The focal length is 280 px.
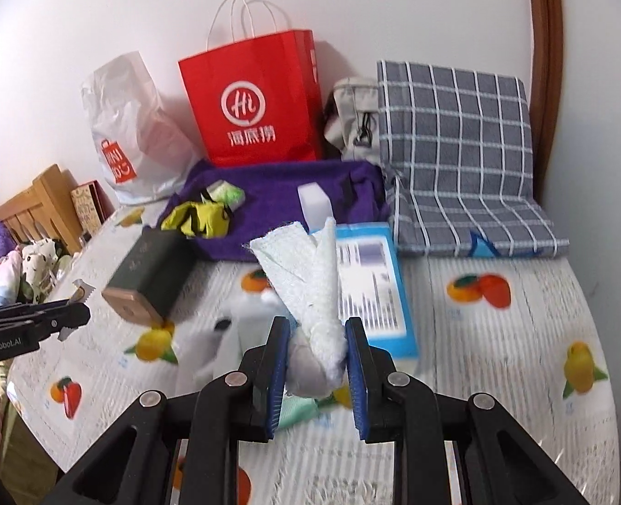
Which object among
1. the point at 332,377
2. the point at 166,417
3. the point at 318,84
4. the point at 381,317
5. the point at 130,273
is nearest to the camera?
the point at 166,417

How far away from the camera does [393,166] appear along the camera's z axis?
0.396 metres

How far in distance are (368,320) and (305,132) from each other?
0.371 m

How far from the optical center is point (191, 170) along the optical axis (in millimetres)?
539

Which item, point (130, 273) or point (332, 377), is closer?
point (332, 377)

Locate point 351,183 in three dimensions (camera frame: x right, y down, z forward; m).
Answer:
(0.064, -0.109, 0.437)

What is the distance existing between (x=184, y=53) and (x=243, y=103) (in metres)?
0.250

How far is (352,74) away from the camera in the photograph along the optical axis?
1.595ft

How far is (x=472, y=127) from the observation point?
0.357 meters

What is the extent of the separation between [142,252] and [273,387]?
32.9cm

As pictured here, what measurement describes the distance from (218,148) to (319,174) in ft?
0.706

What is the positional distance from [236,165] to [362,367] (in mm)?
533

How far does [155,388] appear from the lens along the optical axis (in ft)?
0.817

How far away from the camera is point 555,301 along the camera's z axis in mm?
248

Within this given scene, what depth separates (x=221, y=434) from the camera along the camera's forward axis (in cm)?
5.3

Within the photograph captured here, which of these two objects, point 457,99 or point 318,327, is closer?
point 318,327

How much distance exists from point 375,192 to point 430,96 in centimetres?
17.7

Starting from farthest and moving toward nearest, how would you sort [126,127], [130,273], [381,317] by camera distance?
[126,127] > [130,273] > [381,317]

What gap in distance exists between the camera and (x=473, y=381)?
0.212m

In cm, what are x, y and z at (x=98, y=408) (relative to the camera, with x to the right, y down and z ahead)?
(-25.3, 18.4, 22.6)

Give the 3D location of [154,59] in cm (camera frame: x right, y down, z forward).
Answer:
(-37.7, -45.8, 48.2)

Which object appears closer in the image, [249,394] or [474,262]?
[249,394]

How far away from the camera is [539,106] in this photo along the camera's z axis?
396 mm
